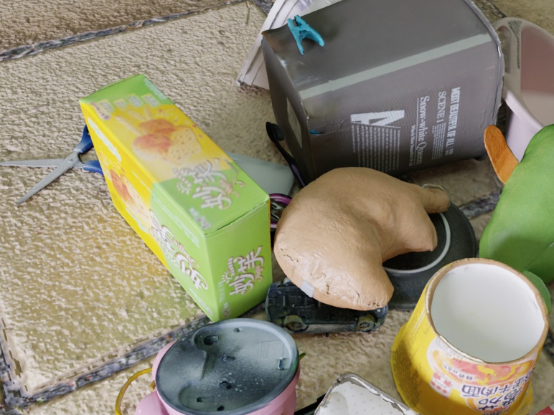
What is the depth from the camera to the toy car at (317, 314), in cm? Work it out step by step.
Opposite edges: (266, 294), (382, 323)
Actual span across the view ~ 11.7 cm
Span in the image = sqrt((382 - 266)**2 + (323 - 294)**2) = 120 px
Focal length ~ 660 px
Depth = focal length * actual span / span in the image = 660 * 11.7 / 120 = 64.3 cm
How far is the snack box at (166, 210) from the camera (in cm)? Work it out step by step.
Opposite edges: (92, 93), (265, 297)
Actual span across the view ~ 25.8 cm
Span in the image = sqrt((265 - 92)**2 + (297 - 93)**2) = 267 px
Depth = focal length * actual span / span in the image = 660 * 25.8 / 267 = 63.8 cm
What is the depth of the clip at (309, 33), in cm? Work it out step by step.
Opposite edges: (288, 18), (304, 54)
Actual span across the view ~ 4.0 cm
Span in the image = sqrt((304 - 288)**2 + (54 - 18)**2) = 39 px
Depth = focal length * actual span / span in the image = 660 * 4.0 / 39 = 67.7 cm
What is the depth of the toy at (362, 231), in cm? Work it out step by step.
Opposite edges: (274, 240), (437, 238)
Actual span across the view ~ 16.5 cm
Span in the image = sqrt((437 - 274)**2 + (240 - 238)**2) = 163 px
Depth = focal length * actual span / span in the image = 660 * 16.5 / 163 = 66.8 cm
